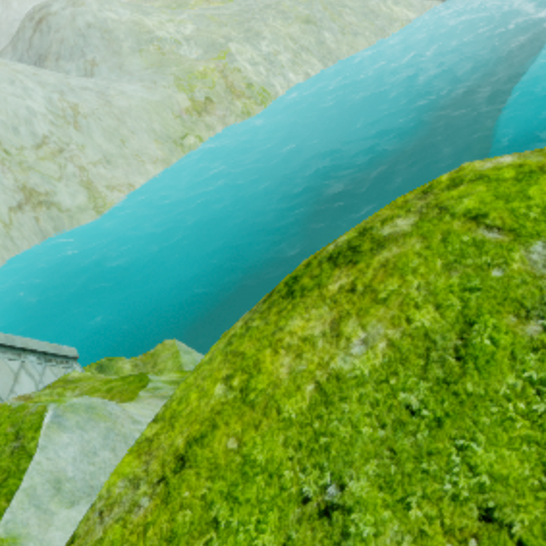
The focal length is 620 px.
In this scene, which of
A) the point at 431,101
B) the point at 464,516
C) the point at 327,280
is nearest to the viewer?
the point at 464,516

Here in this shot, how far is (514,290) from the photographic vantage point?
3.80ft

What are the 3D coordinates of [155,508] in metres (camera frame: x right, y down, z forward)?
(-0.23, 0.48, 1.33)

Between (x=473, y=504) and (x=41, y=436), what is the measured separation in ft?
13.4

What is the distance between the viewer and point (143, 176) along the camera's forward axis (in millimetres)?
33382

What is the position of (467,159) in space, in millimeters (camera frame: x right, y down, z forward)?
(12103, -7037, 36502)

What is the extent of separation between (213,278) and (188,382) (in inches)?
1114

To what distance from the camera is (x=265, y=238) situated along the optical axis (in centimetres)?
3169

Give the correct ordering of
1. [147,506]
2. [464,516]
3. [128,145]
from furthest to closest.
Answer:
1. [128,145]
2. [147,506]
3. [464,516]

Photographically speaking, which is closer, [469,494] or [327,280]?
[469,494]

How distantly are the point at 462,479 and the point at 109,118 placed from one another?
115 feet

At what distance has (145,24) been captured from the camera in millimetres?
40970

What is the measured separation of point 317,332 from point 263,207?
32.0m

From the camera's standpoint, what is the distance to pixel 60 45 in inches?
1592

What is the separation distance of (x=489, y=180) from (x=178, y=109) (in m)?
36.4

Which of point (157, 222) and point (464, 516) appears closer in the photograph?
point (464, 516)

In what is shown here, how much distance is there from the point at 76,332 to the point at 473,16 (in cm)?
3796

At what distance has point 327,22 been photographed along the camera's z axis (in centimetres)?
4258

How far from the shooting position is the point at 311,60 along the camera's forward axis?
1614 inches

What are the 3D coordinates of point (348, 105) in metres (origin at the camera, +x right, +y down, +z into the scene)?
(5.03, -10.71, 39.22)

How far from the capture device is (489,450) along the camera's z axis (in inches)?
37.6

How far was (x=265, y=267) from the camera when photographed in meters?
30.8

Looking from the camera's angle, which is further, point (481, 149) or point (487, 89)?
point (487, 89)
